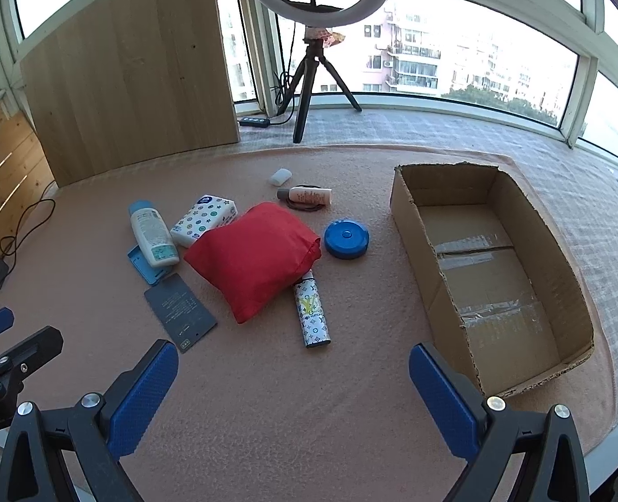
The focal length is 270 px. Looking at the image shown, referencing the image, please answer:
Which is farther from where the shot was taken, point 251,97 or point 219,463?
point 251,97

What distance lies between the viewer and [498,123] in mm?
539

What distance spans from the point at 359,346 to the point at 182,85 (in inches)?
19.98

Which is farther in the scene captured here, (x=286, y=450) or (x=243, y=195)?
(x=243, y=195)

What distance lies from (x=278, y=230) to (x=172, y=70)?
0.392 metres

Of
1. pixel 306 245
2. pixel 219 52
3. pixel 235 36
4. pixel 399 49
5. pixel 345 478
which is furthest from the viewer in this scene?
pixel 399 49

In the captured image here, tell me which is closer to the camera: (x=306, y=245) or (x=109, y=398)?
(x=109, y=398)

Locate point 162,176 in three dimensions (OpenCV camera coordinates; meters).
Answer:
(-0.265, -0.140, 0.440)

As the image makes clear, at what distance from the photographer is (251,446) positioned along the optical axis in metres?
0.184

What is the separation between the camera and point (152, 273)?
29.7 centimetres

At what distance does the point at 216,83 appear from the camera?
40.5 cm

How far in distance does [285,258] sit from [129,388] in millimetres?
200

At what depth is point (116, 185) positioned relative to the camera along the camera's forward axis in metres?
0.451

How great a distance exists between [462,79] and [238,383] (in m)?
0.761

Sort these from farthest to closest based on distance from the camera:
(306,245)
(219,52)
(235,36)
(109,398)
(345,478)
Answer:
1. (235,36)
2. (219,52)
3. (306,245)
4. (345,478)
5. (109,398)

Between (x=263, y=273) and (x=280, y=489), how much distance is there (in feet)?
0.632

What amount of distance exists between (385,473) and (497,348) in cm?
15.9

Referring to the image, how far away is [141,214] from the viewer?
327 mm

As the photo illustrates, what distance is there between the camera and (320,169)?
0.404 meters

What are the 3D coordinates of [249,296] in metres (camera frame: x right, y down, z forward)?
(-0.052, 0.040, 0.232)

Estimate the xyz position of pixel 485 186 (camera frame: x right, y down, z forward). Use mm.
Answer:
(246, -91, 318)

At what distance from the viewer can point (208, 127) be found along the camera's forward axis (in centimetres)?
46.2

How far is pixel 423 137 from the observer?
1.539 ft
